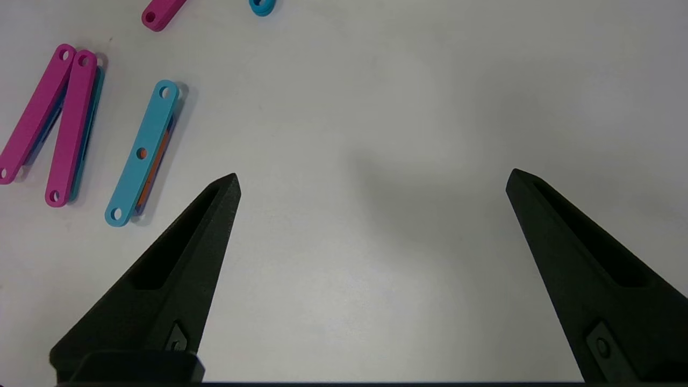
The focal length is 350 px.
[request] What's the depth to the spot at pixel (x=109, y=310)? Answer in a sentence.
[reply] The estimated depth of the spot at pixel (x=109, y=310) from the camera is 7.0 cm.
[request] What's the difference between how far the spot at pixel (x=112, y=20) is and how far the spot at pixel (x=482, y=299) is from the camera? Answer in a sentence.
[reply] Along the optical axis, the spot at pixel (x=112, y=20) lies beyond the spot at pixel (x=482, y=299) by 7.0 cm.
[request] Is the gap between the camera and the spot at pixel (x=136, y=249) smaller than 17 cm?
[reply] no
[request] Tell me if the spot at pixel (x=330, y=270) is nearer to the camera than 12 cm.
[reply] no
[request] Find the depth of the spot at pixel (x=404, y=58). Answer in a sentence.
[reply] The spot at pixel (x=404, y=58) lies at roughly 24.5 cm from the camera.
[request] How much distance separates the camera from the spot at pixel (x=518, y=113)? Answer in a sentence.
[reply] The distance between the lens and the spot at pixel (x=518, y=113) is 22.8 cm.
